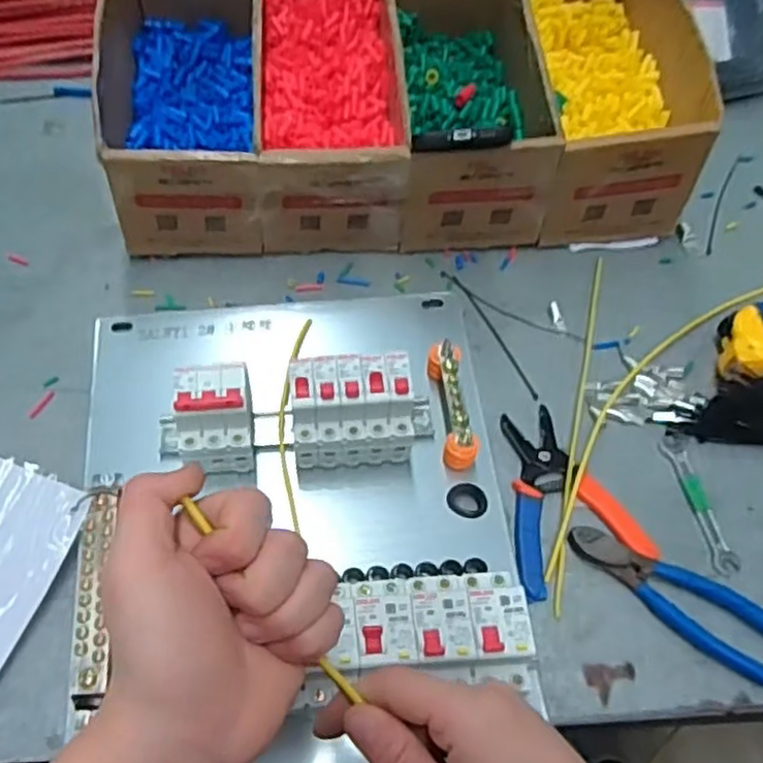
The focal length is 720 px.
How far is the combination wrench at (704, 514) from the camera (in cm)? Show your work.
Opposite edges: (668, 432), (731, 576)
True size across the view ≈ 12.1 cm
Size in the image = √((731 − 668)² + (576 − 432)²) = 157 px
Depth = focal length × true size / size in the image = 720 × 12.1 / 157 = 55.5 cm
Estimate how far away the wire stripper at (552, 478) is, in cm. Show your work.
Opposite edges: (543, 405), (530, 602)
True size across the view ≈ 15.3 cm
Size in the image = √((543 − 530)² + (602 − 405)²) = 197 px
Depth = focal length × true size / size in the image = 720 × 15.3 / 197 = 55.9 cm
